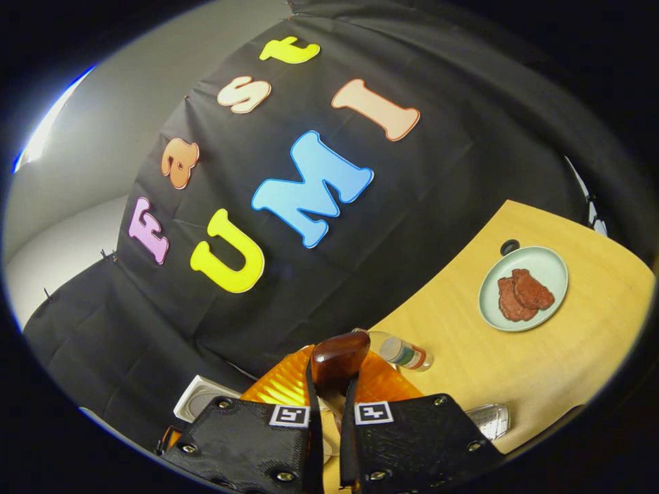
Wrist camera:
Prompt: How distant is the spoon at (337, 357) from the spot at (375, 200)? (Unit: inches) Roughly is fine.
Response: 25 inches

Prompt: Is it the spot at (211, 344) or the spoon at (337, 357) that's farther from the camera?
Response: The spot at (211, 344)

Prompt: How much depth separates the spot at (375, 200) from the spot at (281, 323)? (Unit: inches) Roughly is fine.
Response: 6 inches

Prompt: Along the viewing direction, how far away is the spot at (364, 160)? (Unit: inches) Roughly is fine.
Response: 26 inches

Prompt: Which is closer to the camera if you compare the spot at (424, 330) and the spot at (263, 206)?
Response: The spot at (424, 330)

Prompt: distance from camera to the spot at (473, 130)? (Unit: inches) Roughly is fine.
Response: 21 inches

